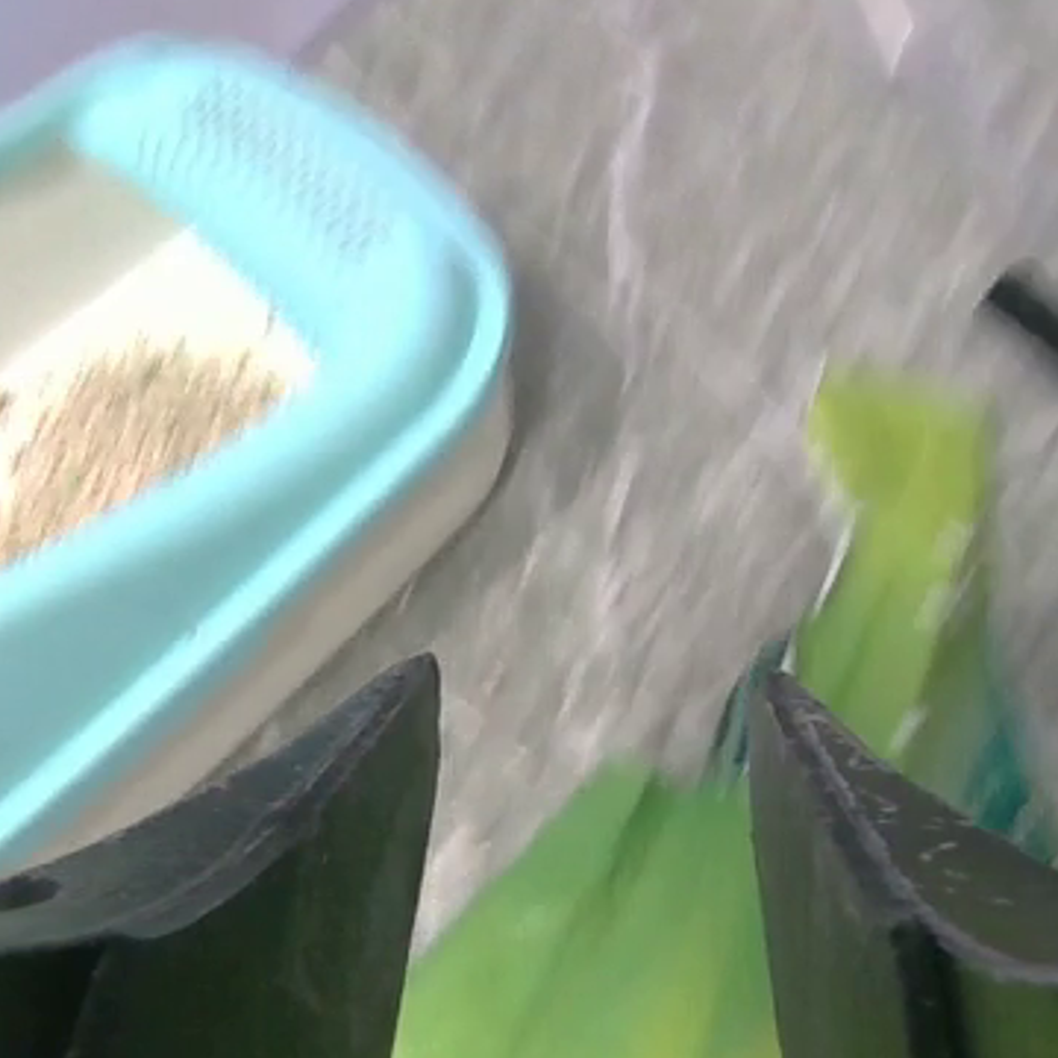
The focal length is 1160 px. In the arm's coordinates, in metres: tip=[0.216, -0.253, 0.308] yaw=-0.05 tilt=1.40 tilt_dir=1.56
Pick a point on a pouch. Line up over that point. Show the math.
Pouch: at (589, 1021)
Going straight down, the gripper lands at: (725, 893)
Gap right in the picture: about -0.031 m
Gap up in the picture: about -0.025 m
Picture right, in the arm's axes = (cos(yaw), sin(yaw)) = (cos(-0.05), sin(-0.05)) = (0.999, -0.050)
Picture up, in the arm's axes = (-sin(yaw), cos(yaw)) = (0.050, 0.999)
Move = gap right * picture right + gap up * picture up = -0.031 * (0.999, -0.050) + (-0.025) * (0.050, 0.999) = (-0.032, -0.023) m
Goal = tip + move = (0.216, -0.253) + (-0.032, -0.023) = (0.184, -0.276) m
Length of the move = sqrt((-0.032)^2 + (-0.023)^2) = 0.039 m
Already lined up (within 0.02 m)? 0.039 >= 0.02, so no
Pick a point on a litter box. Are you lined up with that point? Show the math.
Litter box: at (265, 580)
Going straight down, the gripper lands at: (725, 893)
Gap right in the picture: about -0.179 m
Gap up in the picture: about 0.137 m
Picture right, in the arm's axes = (cos(yaw), sin(yaw)) = (cos(-0.05), sin(-0.05)) = (0.999, -0.050)
Picture up, in the arm's axes = (-sin(yaw), cos(yaw)) = (0.050, 0.999)
Move = gap right * picture right + gap up * picture up = -0.179 * (0.999, -0.050) + 0.137 * (0.050, 0.999) = (-0.172, 0.146) m
Goal = tip + move = (0.216, -0.253) + (-0.172, 0.146) = (0.044, -0.107) m
Length of the move = sqrt((-0.172)^2 + 0.146^2) = 0.226 m
Lined up (within 0.02 m)? 0.226 >= 0.02, so no
